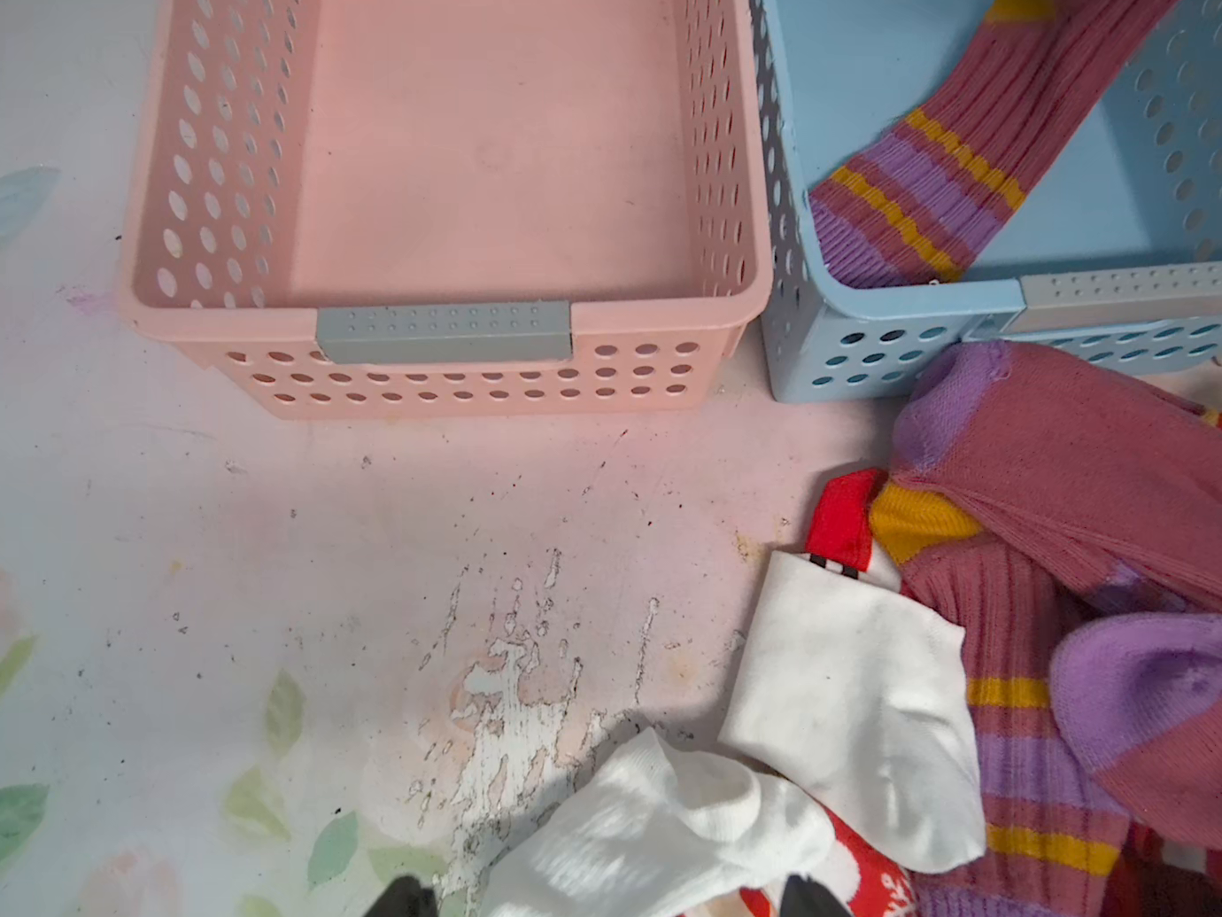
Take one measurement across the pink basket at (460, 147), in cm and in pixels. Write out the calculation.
Physical size ≈ 21.2 cm
Edges: (130, 197), (766, 197)
Apparent size = 766 − 130 = 636 px
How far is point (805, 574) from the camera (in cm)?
23.8
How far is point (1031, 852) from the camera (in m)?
0.201
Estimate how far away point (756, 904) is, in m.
0.206
